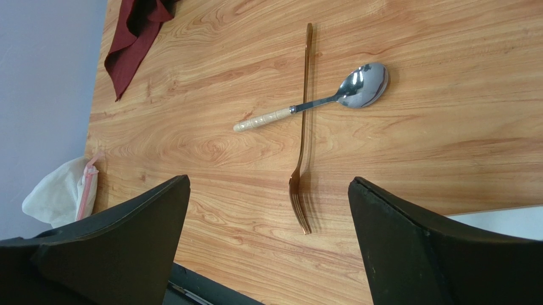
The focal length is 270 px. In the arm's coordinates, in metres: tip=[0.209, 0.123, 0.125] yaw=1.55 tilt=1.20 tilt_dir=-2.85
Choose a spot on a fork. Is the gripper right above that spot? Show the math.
Fork: pixel (303, 127)
Going straight down, the gripper lands at: (351, 191)
Gap right in the picture ≈ -0.045 m
Gap up in the picture ≈ 0.067 m
Picture right, in the arm's axes = (cos(yaw), sin(yaw)) = (cos(1.55), sin(1.55)) = (0.021, 1.000)
Picture up, in the arm's axes = (-sin(yaw), cos(yaw)) = (-1.000, 0.021)
Move = gap right · picture right + gap up · picture up = -0.045 · (0.021, 1.000) + 0.067 · (-1.000, 0.021) = (-0.068, -0.044) m
New position = tip + move = (0.209, 0.123) + (-0.068, -0.044) = (0.141, 0.079) m
Length of the move = √((-0.068)² + (-0.044)²) = 0.081 m
Lined up (within 0.02 m)? 0.081 ≥ 0.02, so no
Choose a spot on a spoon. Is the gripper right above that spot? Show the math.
Spoon: pixel (318, 101)
Going straight down, the gripper lands at: (351, 191)
Gap right in the picture ≈ -0.023 m
Gap up in the picture ≈ 0.087 m
Picture right, in the arm's axes = (cos(yaw), sin(yaw)) = (cos(1.55), sin(1.55)) = (0.021, 1.000)
Picture up, in the arm's axes = (-sin(yaw), cos(yaw)) = (-1.000, 0.021)
Move = gap right · picture right + gap up · picture up = -0.023 · (0.021, 1.000) + 0.087 · (-1.000, 0.021) = (-0.087, -0.021) m
New position = tip + move = (0.209, 0.123) + (-0.087, -0.021) = (0.122, 0.102) m
Length of the move = √((-0.087)² + (-0.021)²) = 0.089 m
Lined up (within 0.02 m)? 0.089 ≥ 0.02, so no
